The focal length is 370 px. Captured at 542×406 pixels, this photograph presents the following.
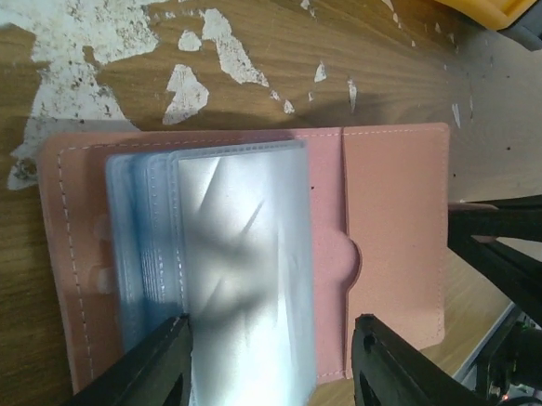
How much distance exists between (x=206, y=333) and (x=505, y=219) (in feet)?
0.490

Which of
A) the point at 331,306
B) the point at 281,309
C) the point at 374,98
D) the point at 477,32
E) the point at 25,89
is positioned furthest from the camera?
the point at 477,32

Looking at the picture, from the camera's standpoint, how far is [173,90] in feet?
0.337

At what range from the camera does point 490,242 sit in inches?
7.38

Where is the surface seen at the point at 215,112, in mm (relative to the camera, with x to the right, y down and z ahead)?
(-17, -28, 113)

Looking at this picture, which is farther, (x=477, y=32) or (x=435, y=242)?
(x=477, y=32)

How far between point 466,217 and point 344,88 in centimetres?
8.9

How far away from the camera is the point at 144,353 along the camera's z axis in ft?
0.235

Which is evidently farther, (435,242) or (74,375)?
(435,242)

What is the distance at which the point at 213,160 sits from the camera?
0.087m

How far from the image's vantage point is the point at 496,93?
33.4 cm

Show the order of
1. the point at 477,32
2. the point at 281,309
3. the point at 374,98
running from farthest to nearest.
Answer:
the point at 477,32 → the point at 374,98 → the point at 281,309

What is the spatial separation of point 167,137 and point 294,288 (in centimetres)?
5.8

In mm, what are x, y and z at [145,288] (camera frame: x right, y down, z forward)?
(-31, 21, 88)

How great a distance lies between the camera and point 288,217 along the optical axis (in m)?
0.106

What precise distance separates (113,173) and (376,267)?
0.350 ft

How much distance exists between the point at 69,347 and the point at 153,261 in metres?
0.030

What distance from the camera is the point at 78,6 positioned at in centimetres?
8.4

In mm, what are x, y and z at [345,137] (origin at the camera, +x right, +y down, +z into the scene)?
(27, -24, 134)

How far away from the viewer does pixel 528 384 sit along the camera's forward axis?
0.381 meters

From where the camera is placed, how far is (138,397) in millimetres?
63

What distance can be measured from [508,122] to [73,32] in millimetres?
408

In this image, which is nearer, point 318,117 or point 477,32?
point 318,117
